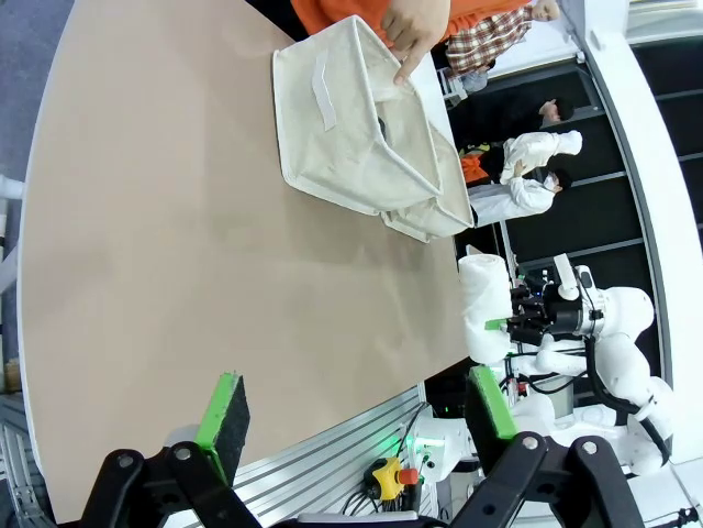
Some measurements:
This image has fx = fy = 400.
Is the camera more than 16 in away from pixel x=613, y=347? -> Yes.
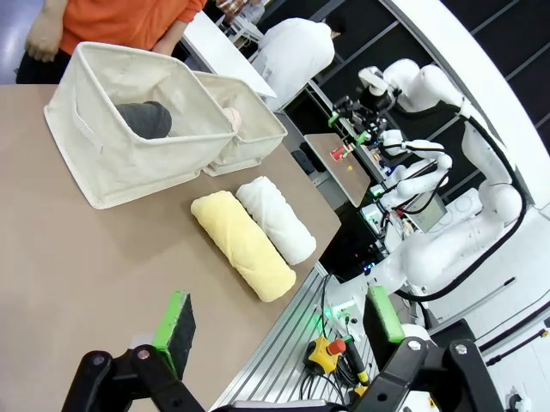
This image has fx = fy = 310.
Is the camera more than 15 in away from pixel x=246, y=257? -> Yes.
